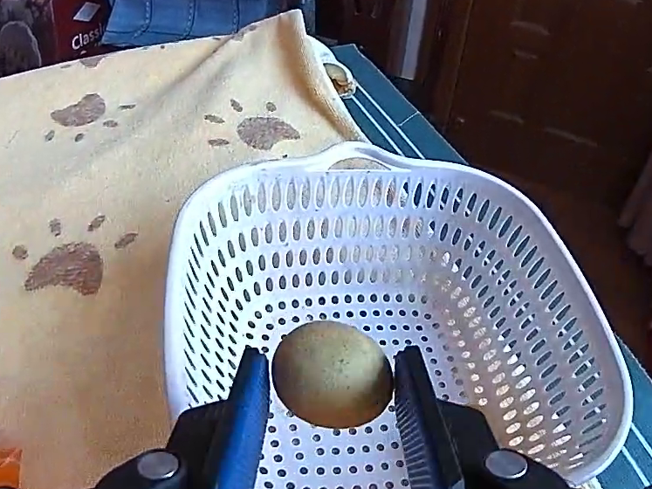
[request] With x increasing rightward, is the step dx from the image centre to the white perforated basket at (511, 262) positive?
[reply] Yes
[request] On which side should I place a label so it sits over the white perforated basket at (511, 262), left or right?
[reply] Right
